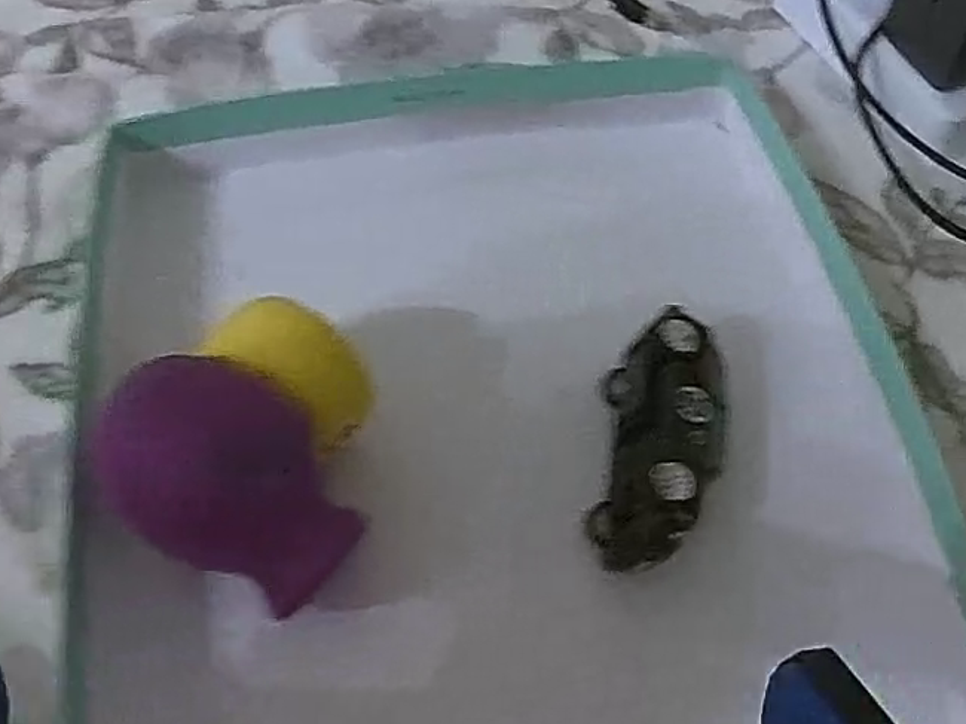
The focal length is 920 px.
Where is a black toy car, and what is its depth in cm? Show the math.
Pixel: (662, 390)
Edges: (614, 435), (725, 448)
Apparent size = √((725 − 614)² + (448 − 435)²) = 112 px
True size ≈ 2.9 cm
Distance = focal length × true size ÷ apparent size = 920 × 2.9 ÷ 112 = 23.8 cm
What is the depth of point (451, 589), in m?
0.232
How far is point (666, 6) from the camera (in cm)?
36.9
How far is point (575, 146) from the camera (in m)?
0.314
